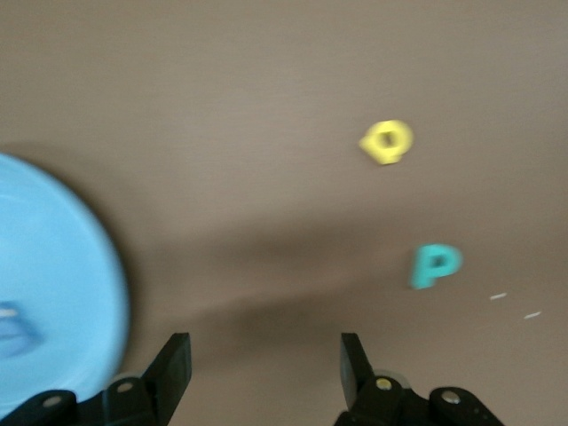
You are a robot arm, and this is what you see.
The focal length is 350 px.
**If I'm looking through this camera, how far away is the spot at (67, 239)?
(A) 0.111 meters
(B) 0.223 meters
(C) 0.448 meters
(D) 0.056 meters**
B

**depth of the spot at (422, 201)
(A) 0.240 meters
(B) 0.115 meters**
A

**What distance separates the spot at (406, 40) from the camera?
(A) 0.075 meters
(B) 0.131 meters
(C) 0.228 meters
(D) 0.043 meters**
C

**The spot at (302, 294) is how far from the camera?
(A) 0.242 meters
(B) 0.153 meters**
A

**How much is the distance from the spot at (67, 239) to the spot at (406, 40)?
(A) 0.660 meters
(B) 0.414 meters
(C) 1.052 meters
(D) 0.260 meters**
D

